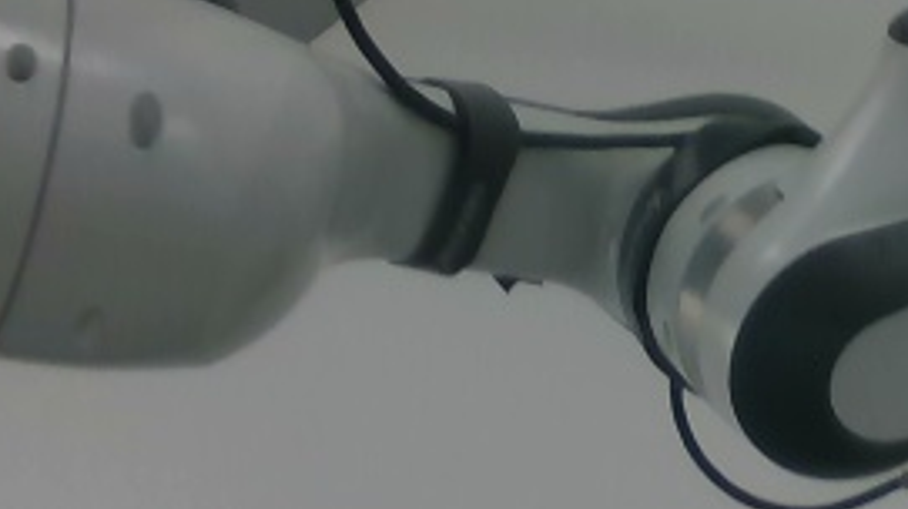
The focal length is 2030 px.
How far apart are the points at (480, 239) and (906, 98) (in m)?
0.16
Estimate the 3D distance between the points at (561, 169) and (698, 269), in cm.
7.4
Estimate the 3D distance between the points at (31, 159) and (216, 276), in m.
0.06
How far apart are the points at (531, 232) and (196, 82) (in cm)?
19.2
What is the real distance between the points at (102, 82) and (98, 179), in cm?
2.5
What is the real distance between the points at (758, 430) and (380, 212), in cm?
14.3
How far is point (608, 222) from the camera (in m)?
0.71
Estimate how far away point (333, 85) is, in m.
0.59
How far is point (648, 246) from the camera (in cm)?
68.8
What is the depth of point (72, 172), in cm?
50.3
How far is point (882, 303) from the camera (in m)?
0.62
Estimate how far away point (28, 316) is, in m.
0.52
